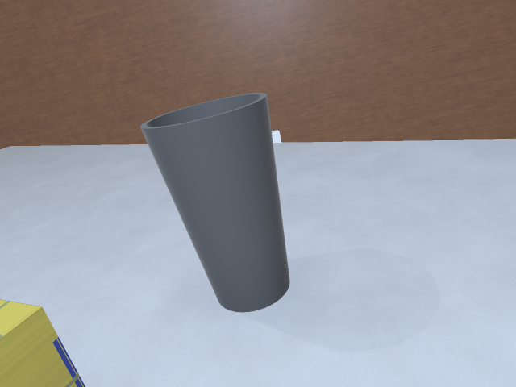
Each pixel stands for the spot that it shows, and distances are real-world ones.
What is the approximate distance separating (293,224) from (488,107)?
3.052 metres

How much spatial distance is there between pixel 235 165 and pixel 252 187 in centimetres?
1.5

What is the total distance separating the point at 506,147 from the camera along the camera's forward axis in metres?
0.339

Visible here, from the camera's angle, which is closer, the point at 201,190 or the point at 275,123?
the point at 201,190

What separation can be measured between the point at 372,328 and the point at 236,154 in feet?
0.345

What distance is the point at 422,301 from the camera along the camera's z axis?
187 millimetres

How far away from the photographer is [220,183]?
0.173m

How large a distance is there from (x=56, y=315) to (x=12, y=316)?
0.544 feet

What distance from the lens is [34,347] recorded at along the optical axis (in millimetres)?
106

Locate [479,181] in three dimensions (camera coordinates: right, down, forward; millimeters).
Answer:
(174, -10, 291)

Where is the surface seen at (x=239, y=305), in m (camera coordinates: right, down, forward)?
(-0.010, 0.063, 0.208)

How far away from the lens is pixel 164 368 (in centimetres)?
18.4

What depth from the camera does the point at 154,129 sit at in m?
0.167

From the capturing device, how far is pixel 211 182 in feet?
0.565

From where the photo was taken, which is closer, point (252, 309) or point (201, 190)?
point (201, 190)

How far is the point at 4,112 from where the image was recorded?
3064mm

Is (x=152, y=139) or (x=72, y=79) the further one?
(x=72, y=79)
